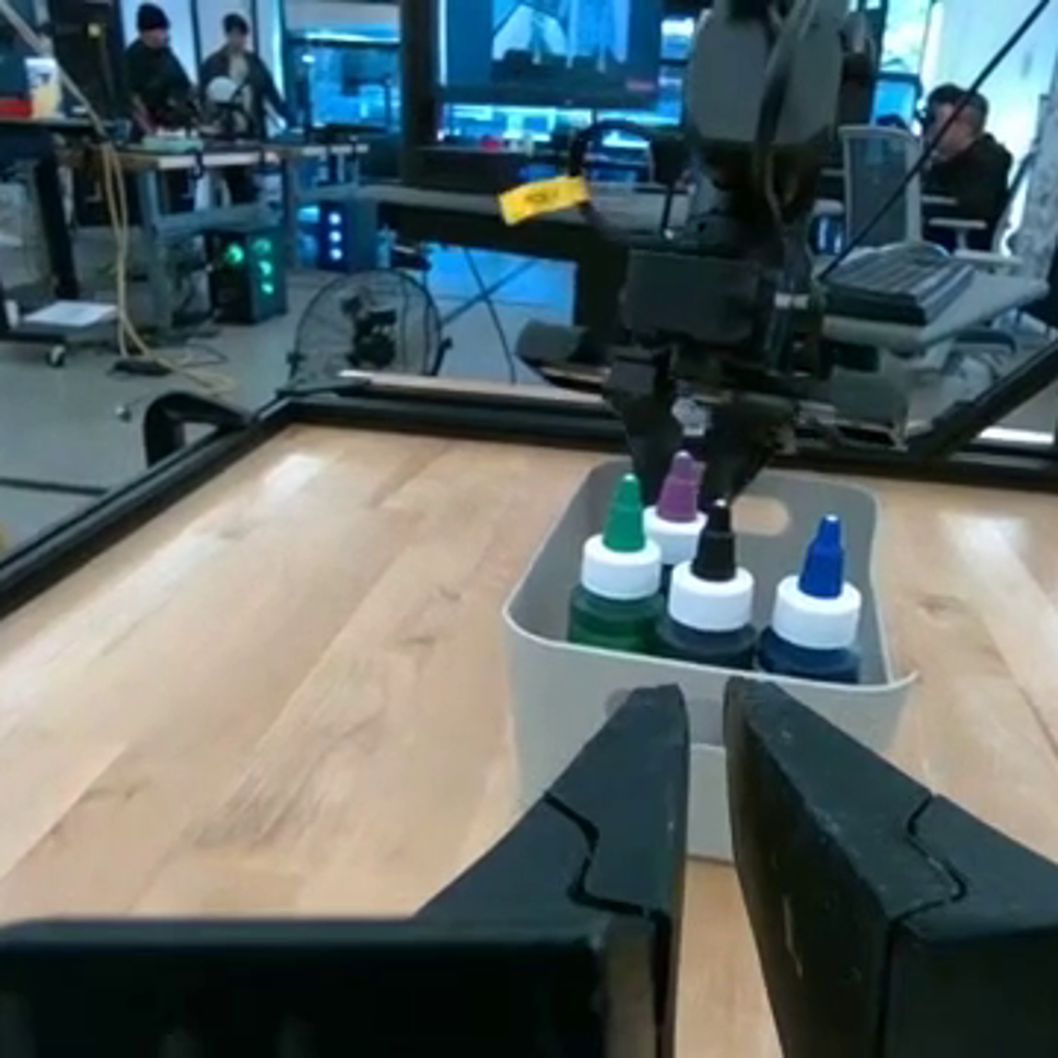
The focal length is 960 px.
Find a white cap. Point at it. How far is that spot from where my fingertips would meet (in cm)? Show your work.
Where the fingertips would meet: pixel (698, 706), depth ≈ 11.0 cm
White cap: pixel (815, 621), depth ≈ 30.6 cm
Ahead = object depth - fingertip depth = 30.6 - 11.0 = 19.6 cm
Right of the fingertips ≈ 5.6 cm
Down from the fingertips ≈ 0.7 cm
Straight-line distance = sqrt(ahead^2 + right^2 + down^2) = sqrt(19.6^2 + 5.6^2 + 0.7^2) = 20.4 cm
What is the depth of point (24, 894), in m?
0.307
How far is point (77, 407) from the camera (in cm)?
354.0
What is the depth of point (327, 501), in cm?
63.3
